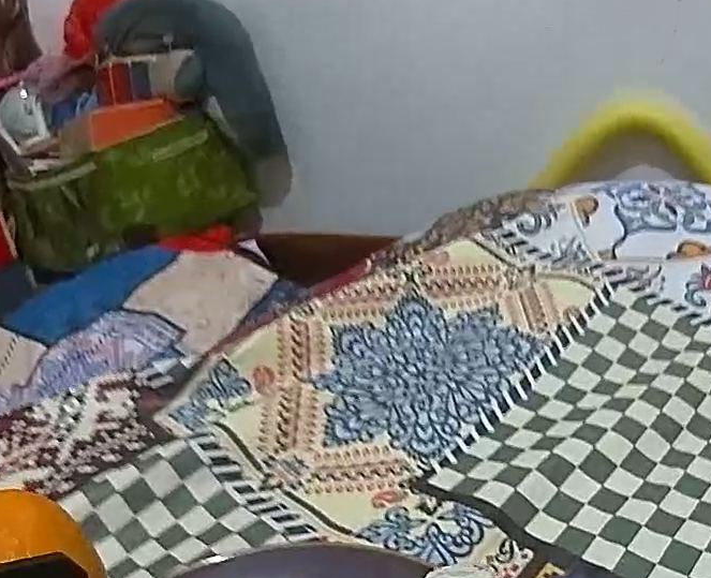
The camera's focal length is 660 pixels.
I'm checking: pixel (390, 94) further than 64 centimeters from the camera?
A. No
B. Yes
B
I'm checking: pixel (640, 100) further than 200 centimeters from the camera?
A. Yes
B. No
B
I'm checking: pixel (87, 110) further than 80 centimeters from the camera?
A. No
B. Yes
B
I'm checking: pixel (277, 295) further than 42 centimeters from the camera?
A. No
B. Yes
B
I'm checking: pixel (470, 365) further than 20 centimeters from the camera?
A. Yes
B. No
A
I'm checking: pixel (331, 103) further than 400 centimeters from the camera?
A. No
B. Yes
A
